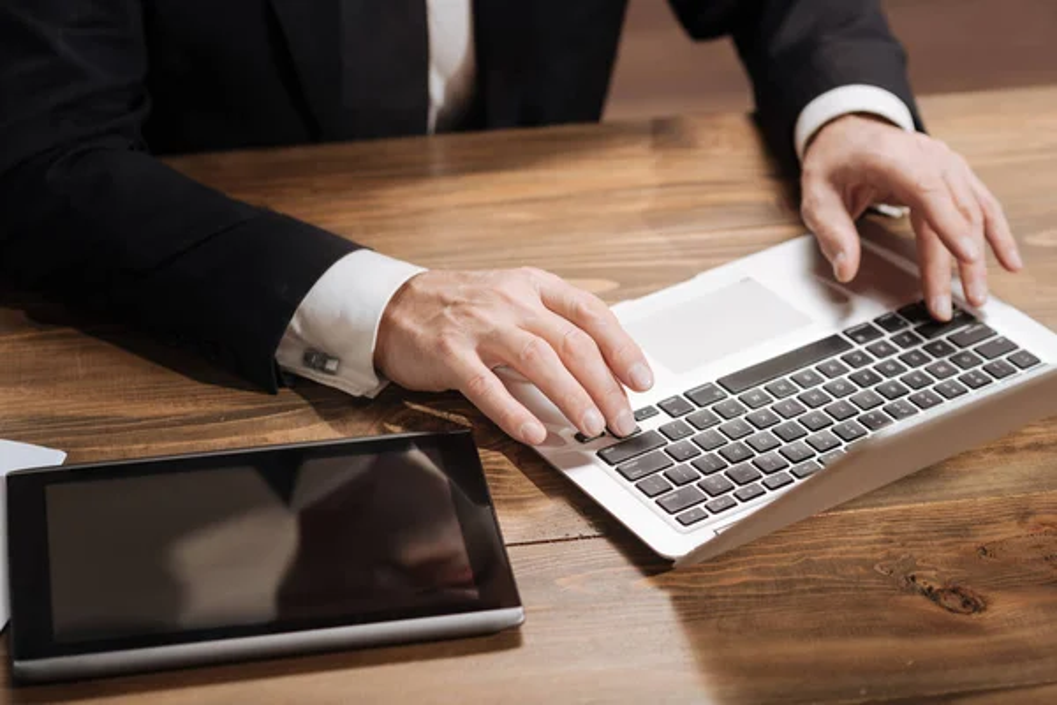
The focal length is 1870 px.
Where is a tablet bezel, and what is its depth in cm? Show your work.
Position in the image: (39, 578)
Opposite edges: (11, 564), (494, 519)
Size in pixels = √((494 − 11)² + (564 − 519)²) = 485 px
Actual size ≈ 26.0 cm
Distance = focal length × actual size / size in pixels = 1870 × 26.0 / 485 = 100.2 cm
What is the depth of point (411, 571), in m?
0.995
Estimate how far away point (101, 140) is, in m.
1.274
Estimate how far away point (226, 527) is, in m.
1.011
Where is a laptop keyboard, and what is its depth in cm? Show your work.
Position in the image: (804, 411)
Opposite edges: (624, 478), (1005, 337)
Size in pixels = √((1005 − 624)² + (478 − 337)²) = 406 px
Actual size ≈ 24.2 cm
Distance = focal length × actual size / size in pixels = 1870 × 24.2 / 406 = 111.5 cm
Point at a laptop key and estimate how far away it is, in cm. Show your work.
Position in the image: (784, 363)
Opposite edges: (723, 386), (846, 341)
Size in pixels = √((846 − 723)² + (386 − 341)²) = 131 px
Actual size ≈ 8.1 cm
Distance = focal length × actual size / size in pixels = 1870 × 8.1 / 131 = 115.6 cm
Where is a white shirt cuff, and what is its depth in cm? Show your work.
Position in the image: (344, 323)
Opposite edges: (312, 379), (381, 254)
Size in pixels = √((381 − 312)² + (379 − 254)²) = 143 px
Actual size ≈ 8.9 cm
Distance = focal length × actual size / size in pixels = 1870 × 8.9 / 143 = 116.4 cm
